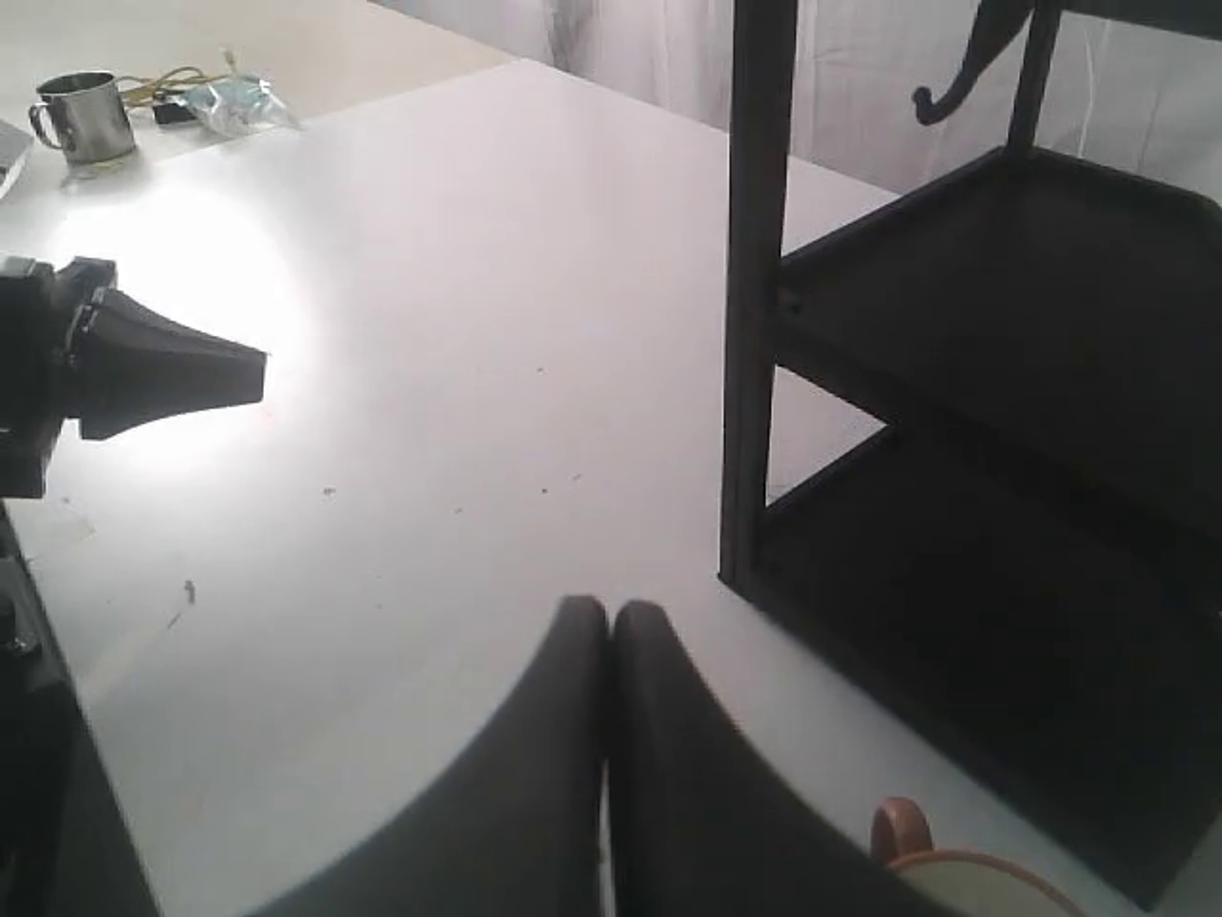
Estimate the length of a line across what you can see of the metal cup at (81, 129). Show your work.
True size ≈ 11.4 cm
Edge pixels: (65, 76), (93, 165)
Size in the image = √((93 − 65)² + (165 − 76)²) = 93 px
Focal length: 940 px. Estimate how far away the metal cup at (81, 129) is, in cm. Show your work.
Distance = focal length × true size ÷ size in the image = 940 × 11.4 ÷ 93 = 115.2 cm
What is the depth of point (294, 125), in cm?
115.6
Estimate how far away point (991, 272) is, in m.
0.421
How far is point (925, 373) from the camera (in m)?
0.360
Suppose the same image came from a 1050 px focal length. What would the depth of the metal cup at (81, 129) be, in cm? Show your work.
Distance = focal length × true size ÷ size in the image = 1050 × 11.4 ÷ 93 = 128.7 cm
